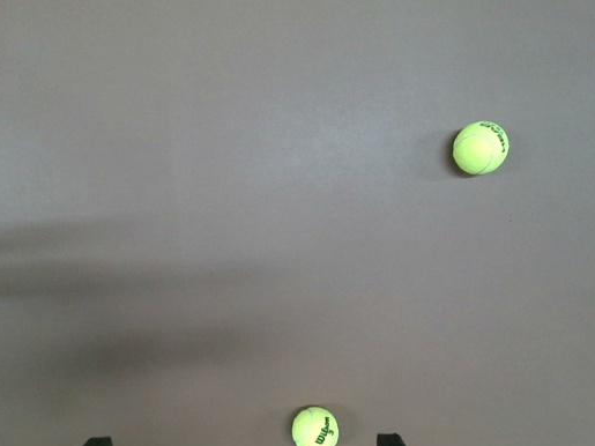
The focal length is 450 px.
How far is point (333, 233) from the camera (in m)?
0.632
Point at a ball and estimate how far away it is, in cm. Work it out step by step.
Pixel: (482, 143)
Endpoints: (453, 147), (508, 147)
Size in pixels = 508 - 453 = 55 px
Actual size ≈ 6.6 cm
Depth = focal length × actual size / size in pixels = 450 × 6.6 / 55 = 54.0 cm
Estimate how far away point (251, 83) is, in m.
0.596
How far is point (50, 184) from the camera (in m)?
0.622
